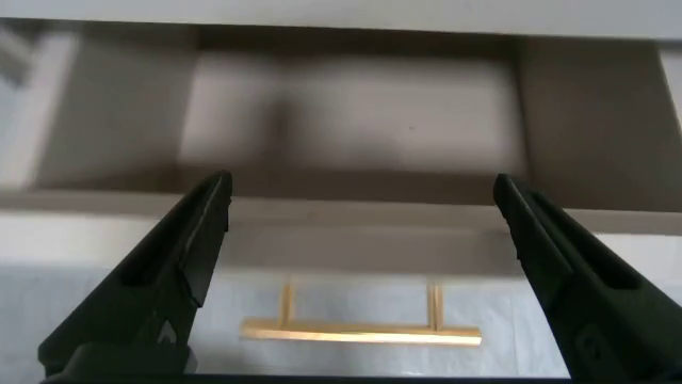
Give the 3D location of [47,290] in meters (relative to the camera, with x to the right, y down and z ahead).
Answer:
(-0.533, 0.185, 0.632)

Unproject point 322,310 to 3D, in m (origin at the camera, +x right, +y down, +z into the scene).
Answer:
(-0.030, 0.209, 0.602)

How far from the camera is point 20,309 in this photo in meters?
0.624

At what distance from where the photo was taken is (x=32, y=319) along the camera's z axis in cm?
61.8

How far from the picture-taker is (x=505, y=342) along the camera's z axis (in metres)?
0.580

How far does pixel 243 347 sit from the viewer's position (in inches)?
23.04

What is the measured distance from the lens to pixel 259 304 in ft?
2.031

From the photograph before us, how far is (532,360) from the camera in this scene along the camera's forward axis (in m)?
0.570

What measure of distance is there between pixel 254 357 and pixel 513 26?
593mm

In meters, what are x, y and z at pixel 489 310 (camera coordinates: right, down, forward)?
(0.258, 0.209, 0.599)

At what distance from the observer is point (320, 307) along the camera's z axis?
60.4 cm

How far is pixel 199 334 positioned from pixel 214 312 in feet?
0.140

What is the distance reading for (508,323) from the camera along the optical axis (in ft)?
1.940

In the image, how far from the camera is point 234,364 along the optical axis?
0.578 m
